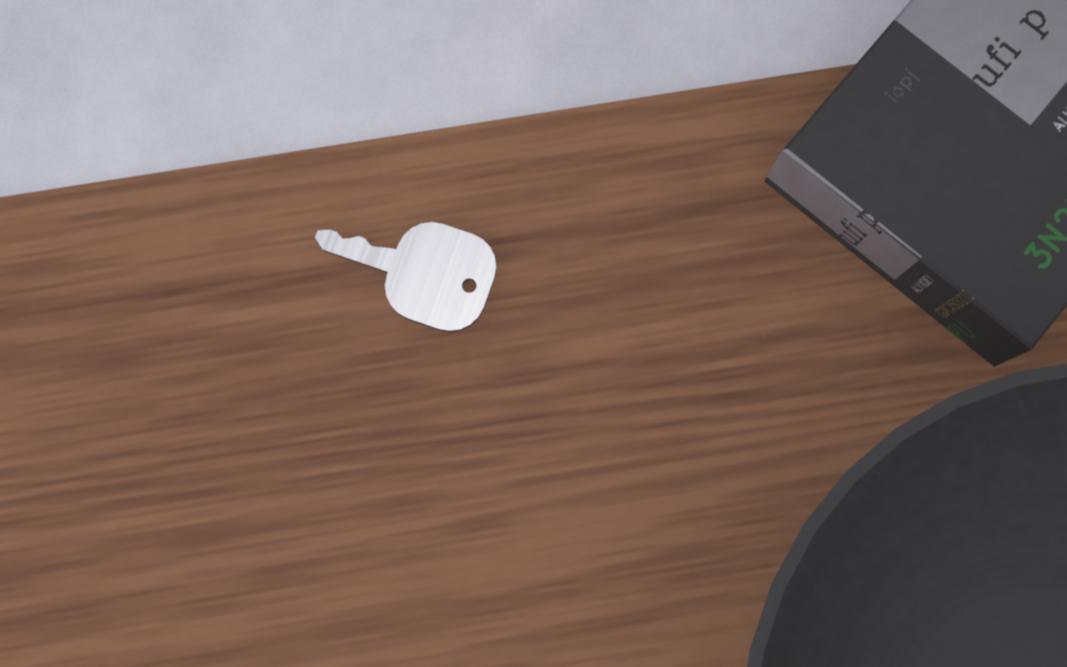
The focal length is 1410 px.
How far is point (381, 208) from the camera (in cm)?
37.3
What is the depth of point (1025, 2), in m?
0.352
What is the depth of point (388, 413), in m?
0.363
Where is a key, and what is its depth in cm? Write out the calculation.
Position in the image: (427, 273)
Edge pixels: (315, 235), (489, 293)
Span in the image = sqrt((489 - 315)^2 + (293 - 235)^2) = 183 px
Actual span: about 4.8 cm
Distance = focal length * actual span / span in the image = 1410 * 4.8 / 183 = 37.0 cm
